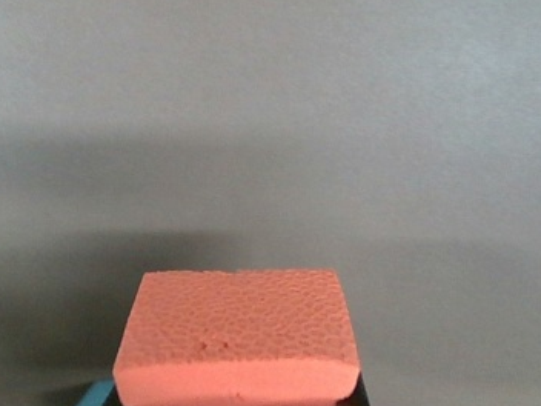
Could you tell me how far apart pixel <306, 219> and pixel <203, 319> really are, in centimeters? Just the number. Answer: 16.6
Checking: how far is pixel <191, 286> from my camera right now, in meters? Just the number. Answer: 0.172
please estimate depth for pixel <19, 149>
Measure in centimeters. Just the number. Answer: 31.1
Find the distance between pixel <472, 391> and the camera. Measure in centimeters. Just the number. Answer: 32.1
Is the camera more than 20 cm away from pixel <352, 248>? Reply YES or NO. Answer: YES
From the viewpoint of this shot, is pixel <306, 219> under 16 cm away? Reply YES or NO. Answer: NO
